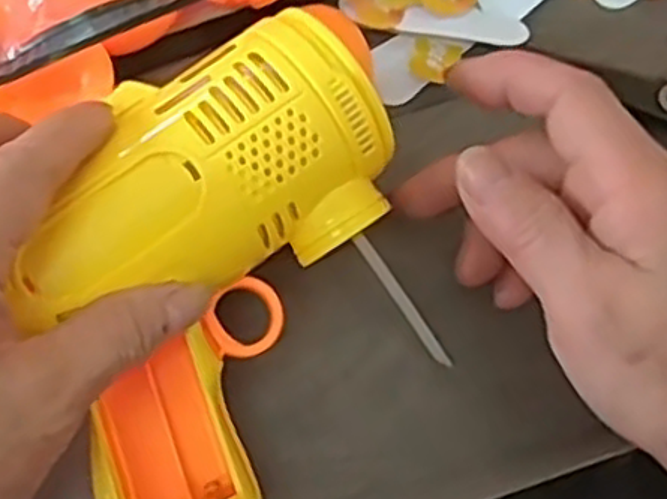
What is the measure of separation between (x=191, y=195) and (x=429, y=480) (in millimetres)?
123

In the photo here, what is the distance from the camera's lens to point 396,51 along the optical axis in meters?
0.338

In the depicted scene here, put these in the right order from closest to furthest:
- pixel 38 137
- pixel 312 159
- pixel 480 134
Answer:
1. pixel 38 137
2. pixel 312 159
3. pixel 480 134

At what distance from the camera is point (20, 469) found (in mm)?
204

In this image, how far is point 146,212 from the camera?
0.804 ft

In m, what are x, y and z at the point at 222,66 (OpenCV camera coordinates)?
(-0.032, -0.052, 0.260)

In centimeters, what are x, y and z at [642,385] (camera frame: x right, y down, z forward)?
(7.9, 3.5, 24.8)

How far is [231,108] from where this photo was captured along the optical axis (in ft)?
0.831

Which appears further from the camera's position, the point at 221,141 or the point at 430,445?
the point at 430,445

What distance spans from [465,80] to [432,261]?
0.063m

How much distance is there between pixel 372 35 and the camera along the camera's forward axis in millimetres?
338

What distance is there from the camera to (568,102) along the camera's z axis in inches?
10.34

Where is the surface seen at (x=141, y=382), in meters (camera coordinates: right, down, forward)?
(-0.058, 0.040, 0.276)

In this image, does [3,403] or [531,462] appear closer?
[3,403]

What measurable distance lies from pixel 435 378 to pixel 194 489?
0.285ft

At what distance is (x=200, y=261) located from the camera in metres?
0.254

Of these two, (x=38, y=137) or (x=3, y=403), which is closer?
(x=3, y=403)

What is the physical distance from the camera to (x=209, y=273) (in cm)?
25.7

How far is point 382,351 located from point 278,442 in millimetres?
46

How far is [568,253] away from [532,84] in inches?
2.02

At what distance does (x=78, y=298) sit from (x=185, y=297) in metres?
0.028

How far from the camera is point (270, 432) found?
0.981 ft

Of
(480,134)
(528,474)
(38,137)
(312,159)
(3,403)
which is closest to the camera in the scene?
(3,403)
